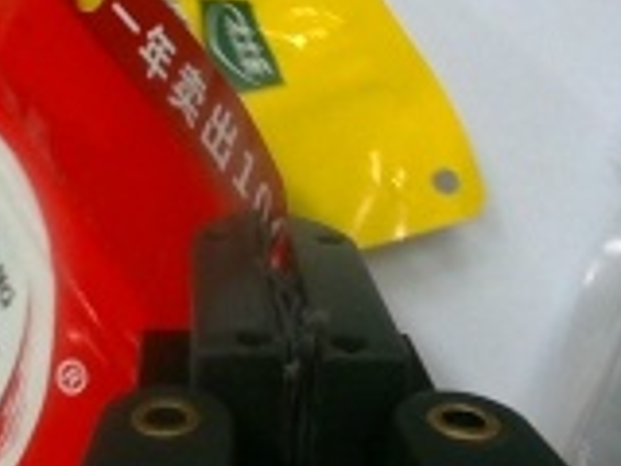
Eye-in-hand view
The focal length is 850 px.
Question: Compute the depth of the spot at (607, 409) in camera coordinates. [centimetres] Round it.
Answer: I'd estimate 20 cm.

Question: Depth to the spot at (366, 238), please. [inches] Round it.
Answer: I'd say 8 in.

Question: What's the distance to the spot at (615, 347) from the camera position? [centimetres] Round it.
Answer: 22 cm or so.

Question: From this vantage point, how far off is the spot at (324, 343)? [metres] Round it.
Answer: About 0.08 m.

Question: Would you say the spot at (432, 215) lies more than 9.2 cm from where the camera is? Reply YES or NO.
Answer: YES.

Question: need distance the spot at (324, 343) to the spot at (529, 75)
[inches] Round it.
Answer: Approximately 8 in.

